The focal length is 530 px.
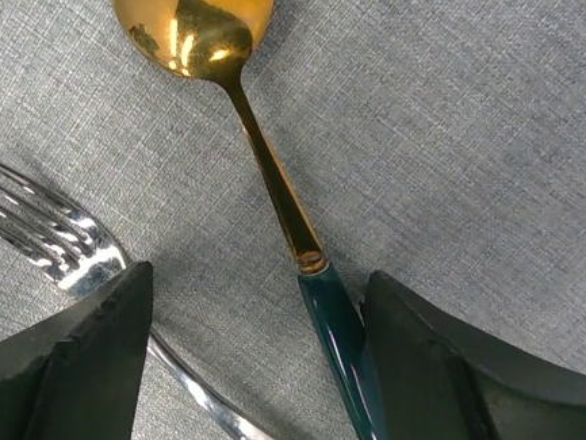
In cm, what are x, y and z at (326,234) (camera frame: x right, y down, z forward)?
(0.9, 0.4, 14.7)

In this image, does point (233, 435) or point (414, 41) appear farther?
point (233, 435)

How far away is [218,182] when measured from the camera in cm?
14.3

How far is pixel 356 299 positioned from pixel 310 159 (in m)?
0.043

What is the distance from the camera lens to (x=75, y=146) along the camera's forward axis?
0.139 meters

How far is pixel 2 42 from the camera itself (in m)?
0.132

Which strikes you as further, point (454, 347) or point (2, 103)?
point (2, 103)

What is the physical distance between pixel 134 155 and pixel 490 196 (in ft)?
0.316

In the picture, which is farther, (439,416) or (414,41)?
(414,41)

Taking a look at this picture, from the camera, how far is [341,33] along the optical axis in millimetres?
133

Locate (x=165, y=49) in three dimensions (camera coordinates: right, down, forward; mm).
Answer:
(-30, -40, 120)

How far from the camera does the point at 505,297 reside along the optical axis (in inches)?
6.04

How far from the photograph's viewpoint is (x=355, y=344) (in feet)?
0.473

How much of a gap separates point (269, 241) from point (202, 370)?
46 millimetres

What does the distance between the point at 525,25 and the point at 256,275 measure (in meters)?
0.095

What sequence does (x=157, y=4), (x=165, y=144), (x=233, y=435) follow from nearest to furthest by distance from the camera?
1. (x=157, y=4)
2. (x=165, y=144)
3. (x=233, y=435)

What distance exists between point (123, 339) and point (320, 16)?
9.1 centimetres

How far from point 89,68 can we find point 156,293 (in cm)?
6.4

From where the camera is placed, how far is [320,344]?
15.6cm

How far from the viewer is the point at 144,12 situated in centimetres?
11.8

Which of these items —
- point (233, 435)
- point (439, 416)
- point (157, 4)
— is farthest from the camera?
point (233, 435)

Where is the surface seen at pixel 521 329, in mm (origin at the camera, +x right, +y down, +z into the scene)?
(65, 31, 156)

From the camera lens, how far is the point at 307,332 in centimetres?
15.5
